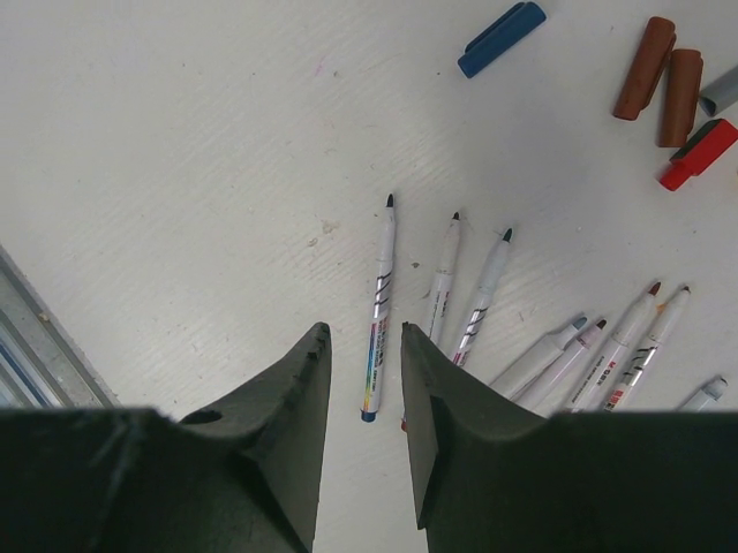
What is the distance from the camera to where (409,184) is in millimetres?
242

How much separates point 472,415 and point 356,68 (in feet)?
0.683

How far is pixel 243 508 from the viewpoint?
0.057m

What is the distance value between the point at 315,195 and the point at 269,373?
17.0 centimetres

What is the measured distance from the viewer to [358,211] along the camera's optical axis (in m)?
0.251

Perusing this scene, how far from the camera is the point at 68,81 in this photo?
0.266 meters

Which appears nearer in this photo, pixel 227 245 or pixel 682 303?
pixel 682 303

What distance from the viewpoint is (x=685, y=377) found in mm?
236

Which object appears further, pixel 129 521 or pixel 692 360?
pixel 692 360

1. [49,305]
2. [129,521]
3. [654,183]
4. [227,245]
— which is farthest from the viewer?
[49,305]

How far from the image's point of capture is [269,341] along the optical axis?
281mm

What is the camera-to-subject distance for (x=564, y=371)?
24.2 centimetres

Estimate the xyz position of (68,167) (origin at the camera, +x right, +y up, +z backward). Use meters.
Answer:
(-0.190, 0.071, -0.280)

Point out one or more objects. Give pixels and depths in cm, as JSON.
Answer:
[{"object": "loose blue cap", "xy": [502, 38], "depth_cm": 20.9}]

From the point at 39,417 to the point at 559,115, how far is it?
23.9cm

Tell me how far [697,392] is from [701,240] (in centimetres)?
8.2

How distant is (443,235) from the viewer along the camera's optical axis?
0.803 ft

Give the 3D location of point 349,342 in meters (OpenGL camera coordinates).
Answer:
(-0.013, -0.038, -0.270)
